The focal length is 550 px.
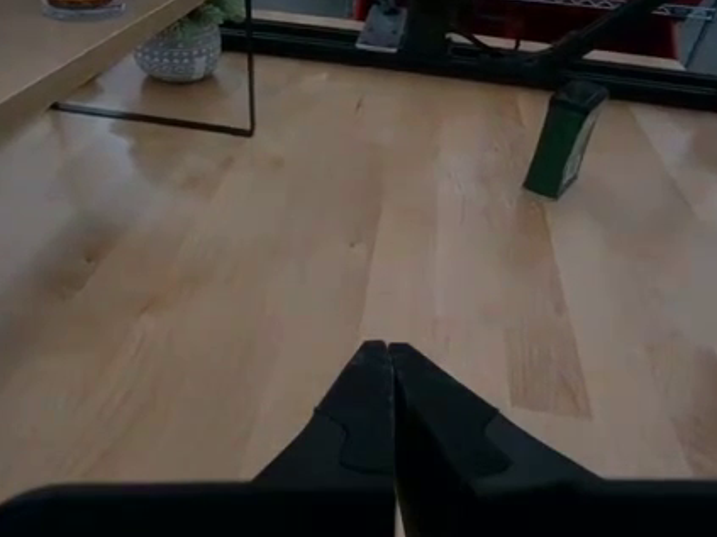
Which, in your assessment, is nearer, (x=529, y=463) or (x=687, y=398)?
(x=529, y=463)

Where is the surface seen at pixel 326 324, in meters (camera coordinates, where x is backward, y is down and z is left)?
(-0.328, 0.033, 0.020)

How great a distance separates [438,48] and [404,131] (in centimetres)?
17.5

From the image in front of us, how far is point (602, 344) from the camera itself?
33.7 cm

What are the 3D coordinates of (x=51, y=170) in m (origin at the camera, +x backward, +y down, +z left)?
(-0.432, -0.079, 0.247)

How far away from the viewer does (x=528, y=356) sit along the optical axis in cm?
32.3

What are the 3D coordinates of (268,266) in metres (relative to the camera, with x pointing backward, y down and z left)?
(-0.365, -0.001, 0.060)

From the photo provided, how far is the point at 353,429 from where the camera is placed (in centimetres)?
6.9

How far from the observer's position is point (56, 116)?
1.654 ft

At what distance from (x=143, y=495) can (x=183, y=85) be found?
1.993 ft

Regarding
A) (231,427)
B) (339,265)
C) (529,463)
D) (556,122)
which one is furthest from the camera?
(556,122)

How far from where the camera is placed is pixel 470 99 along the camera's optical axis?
0.612m

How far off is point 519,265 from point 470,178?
0.116 metres

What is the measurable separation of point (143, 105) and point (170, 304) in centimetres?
29.1

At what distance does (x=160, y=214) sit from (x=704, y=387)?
0.370 m

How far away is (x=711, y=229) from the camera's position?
0.449m

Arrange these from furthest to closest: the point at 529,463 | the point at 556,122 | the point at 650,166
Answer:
the point at 650,166 > the point at 556,122 > the point at 529,463

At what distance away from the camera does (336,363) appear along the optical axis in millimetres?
307

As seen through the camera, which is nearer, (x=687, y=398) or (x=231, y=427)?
(x=231, y=427)

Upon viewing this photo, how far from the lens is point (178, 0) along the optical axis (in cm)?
31.8

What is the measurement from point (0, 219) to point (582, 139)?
44.4cm

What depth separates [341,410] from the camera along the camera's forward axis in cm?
7.5

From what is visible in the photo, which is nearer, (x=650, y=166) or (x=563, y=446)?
(x=563, y=446)
